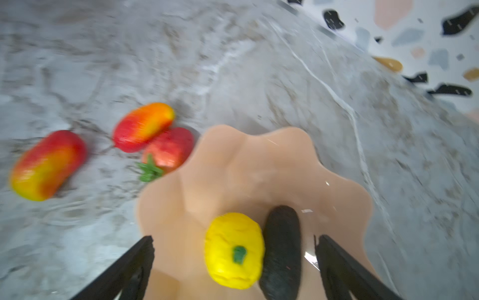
<question>What gripper opening do I need for the yellow bumpy fruit @ (233, 240)? Measure in inches.</question>
<answer>about 2.3 in</answer>
<question>What is the true 3D distance from the dark oval fruit @ (280, 280) to the fruit bowl @ (242, 173)? Measure in inches.</question>
<answer>about 4.5 in</answer>
<question>Work out how far the yellow bumpy fruit @ (233, 240) is from the camera's viewpoint. Measure in inches.</question>
<answer>about 6.4 in</answer>
